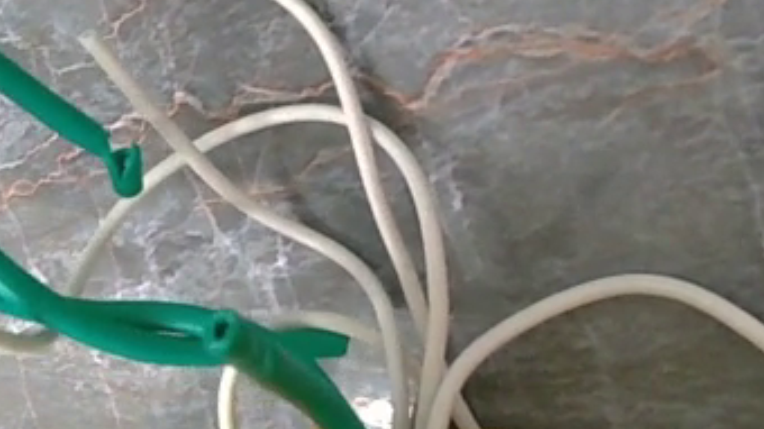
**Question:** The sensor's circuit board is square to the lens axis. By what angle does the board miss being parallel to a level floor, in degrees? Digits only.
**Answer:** 33

